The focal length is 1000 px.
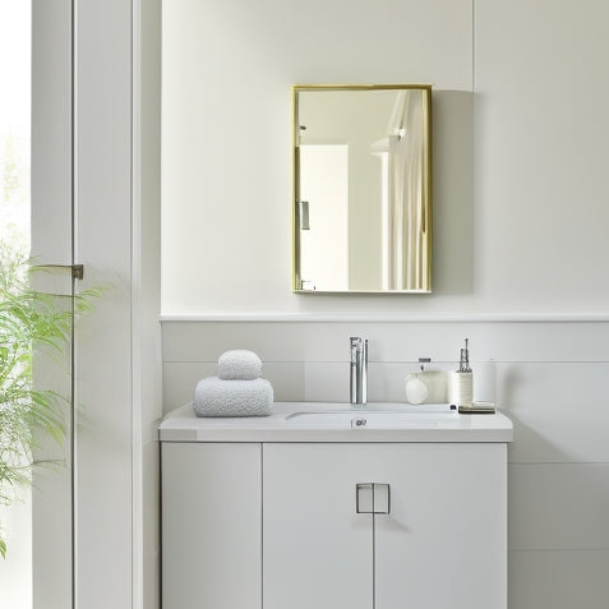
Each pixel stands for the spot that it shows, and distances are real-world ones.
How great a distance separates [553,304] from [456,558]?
0.82 m

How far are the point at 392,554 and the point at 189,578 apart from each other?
521 mm

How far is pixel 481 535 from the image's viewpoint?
247cm

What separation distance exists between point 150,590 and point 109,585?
0.33ft

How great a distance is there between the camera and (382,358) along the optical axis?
288 centimetres

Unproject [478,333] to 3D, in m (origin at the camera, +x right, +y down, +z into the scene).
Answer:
(0.50, 0.08, 2.85)

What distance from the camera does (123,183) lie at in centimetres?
255

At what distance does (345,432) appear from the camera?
2.47 metres

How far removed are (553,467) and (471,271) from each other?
60cm

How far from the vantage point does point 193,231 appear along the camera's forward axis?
9.62 ft

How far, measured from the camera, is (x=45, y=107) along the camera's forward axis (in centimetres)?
256

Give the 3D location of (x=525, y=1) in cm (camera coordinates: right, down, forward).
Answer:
(63, -86, 288)

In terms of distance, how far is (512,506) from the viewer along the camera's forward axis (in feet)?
9.13

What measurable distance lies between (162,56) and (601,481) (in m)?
1.74

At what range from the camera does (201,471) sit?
2.55 meters

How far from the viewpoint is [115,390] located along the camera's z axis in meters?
2.53

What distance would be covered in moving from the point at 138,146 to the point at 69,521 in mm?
959

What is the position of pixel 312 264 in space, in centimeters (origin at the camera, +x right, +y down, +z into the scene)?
(2, -11, 289)
